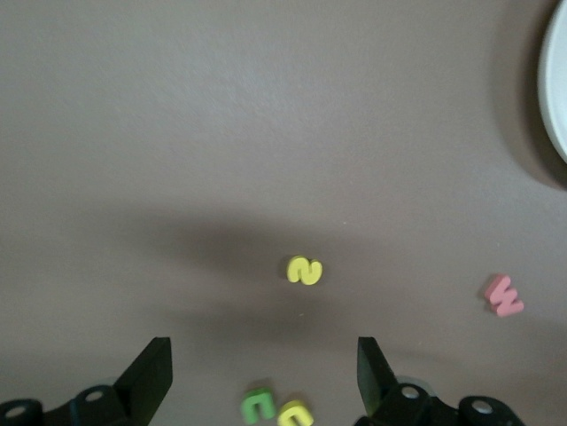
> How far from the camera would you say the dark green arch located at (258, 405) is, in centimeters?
27.7 centimeters
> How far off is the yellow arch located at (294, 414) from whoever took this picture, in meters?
0.276 meters
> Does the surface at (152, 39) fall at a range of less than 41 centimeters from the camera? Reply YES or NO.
YES
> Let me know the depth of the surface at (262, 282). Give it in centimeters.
26.2 centimeters
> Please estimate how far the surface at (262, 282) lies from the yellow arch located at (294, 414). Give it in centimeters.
11.3 centimeters
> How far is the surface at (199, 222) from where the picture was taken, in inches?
9.8 inches
